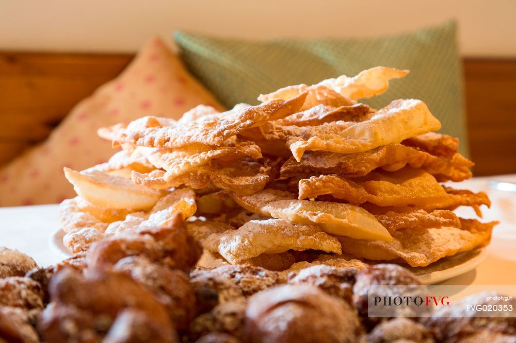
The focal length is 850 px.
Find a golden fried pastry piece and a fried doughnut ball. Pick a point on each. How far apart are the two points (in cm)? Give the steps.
Golden fried pastry piece: pixel (379, 160), depth: about 55.8 cm
Fried doughnut ball: pixel (105, 293), depth: about 35.8 cm
Offset across the image: about 15.6 cm
Depth offset = 55.8 - 35.8 = 20.0 cm
Straight-line distance = sqrt(offset across the image^2 + depth offset^2) = sqrt(15.6^2 + 20.0^2) = 25.4 cm
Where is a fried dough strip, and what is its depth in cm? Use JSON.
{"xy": [212, 125], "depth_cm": 57.1}
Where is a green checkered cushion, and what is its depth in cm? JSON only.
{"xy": [334, 61], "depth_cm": 131.7}
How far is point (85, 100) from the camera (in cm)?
120.9
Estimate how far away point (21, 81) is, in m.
1.193
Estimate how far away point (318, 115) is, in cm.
59.2
